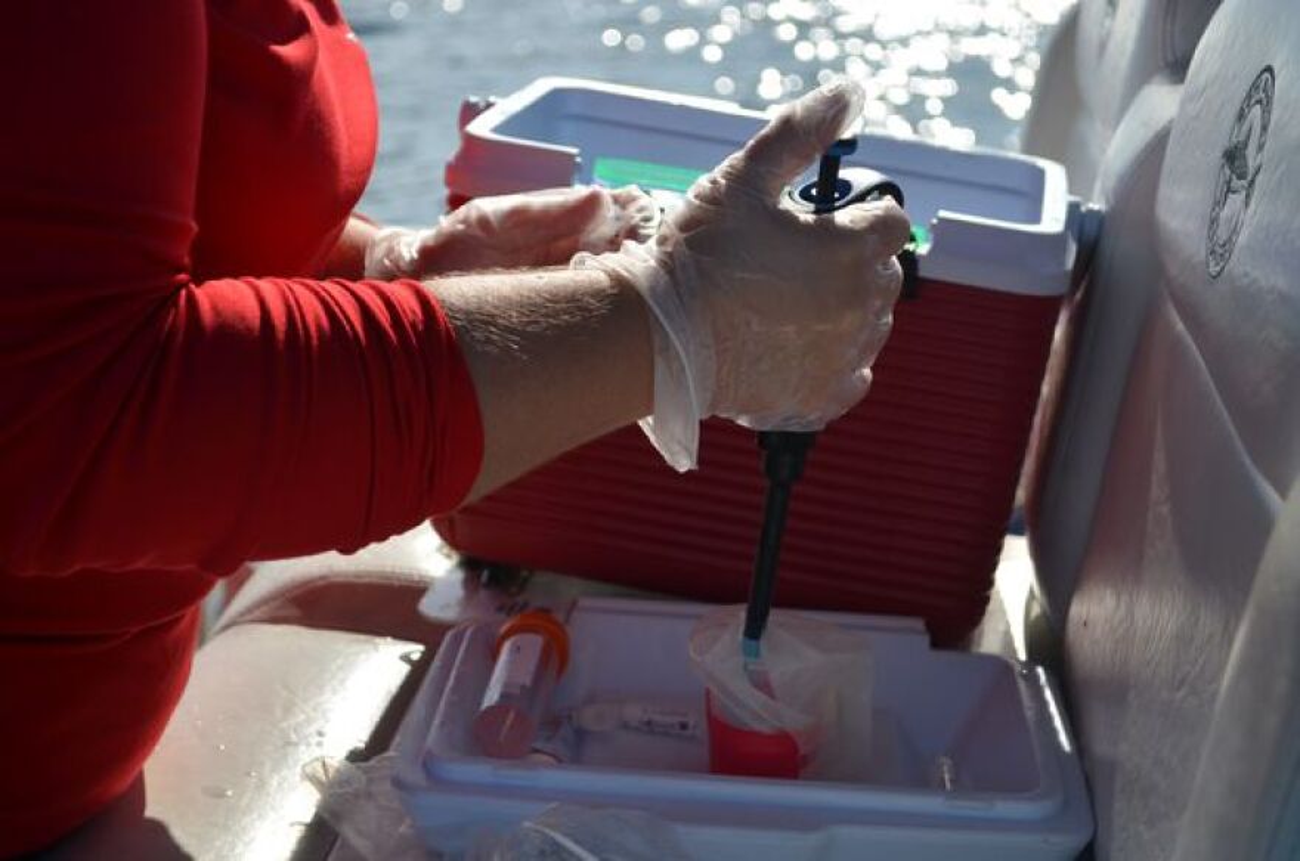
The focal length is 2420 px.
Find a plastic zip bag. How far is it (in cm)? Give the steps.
Pixel: (794, 685)
Edges: (699, 621), (870, 740)
Size in pixels = sqrt((870 - 699)^2 + (740 - 621)^2) = 208 px
Real size ≈ 12.0 cm
Distance from the camera = focal length * real size / size in pixels = 2420 * 12.0 / 208 = 139.6 cm
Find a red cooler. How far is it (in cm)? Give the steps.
Pixel: (875, 460)
Edges: (449, 198), (1025, 442)
Size in pixels = sqrt((1025 - 449)^2 + (442 - 198)^2) = 626 px
Real size ≈ 40.1 cm
Distance from the camera = focal length * real size / size in pixels = 2420 * 40.1 / 626 = 155.0 cm
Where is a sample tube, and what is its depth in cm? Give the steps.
Pixel: (520, 683)
Edges: (497, 756), (545, 612)
Size in pixels = sqrt((545 - 497)^2 + (756 - 612)^2) = 152 px
Real size ≈ 8.9 cm
Distance from the camera = focal length * real size / size in pixels = 2420 * 8.9 / 152 = 141.7 cm
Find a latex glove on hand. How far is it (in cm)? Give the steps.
Pixel: (765, 290)
Edges: (692, 467), (845, 80)
Size in pixels = sqrt((845 - 692)^2 + (467 - 80)^2) = 416 px
Real size ≈ 21.3 cm
Distance from the camera = focal length * real size / size in pixels = 2420 * 21.3 / 416 = 123.9 cm
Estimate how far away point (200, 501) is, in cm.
113.8
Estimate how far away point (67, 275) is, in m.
1.086
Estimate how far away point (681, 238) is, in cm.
123.3
